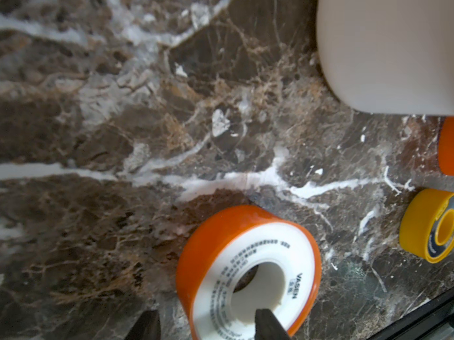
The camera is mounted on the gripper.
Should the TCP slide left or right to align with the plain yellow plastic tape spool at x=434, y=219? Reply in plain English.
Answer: Relative to the gripper, the plain yellow plastic tape spool at x=434, y=219 is on the right.
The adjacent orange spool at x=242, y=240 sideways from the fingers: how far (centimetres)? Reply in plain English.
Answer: Centering the tool tip on the adjacent orange spool at x=242, y=240 calls for a sideways translation of 1.5 centimetres to the right.
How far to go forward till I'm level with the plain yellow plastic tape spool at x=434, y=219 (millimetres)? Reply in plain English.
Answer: The along-axis distance from the fingertips to the plain yellow plastic tape spool at x=434, y=219 works out to 77 millimetres.
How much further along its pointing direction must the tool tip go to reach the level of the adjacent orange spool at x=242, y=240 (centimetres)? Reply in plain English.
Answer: The adjacent orange spool at x=242, y=240 lies ahead of the gripper tips, along the gripper axis, by 1.2 centimetres.
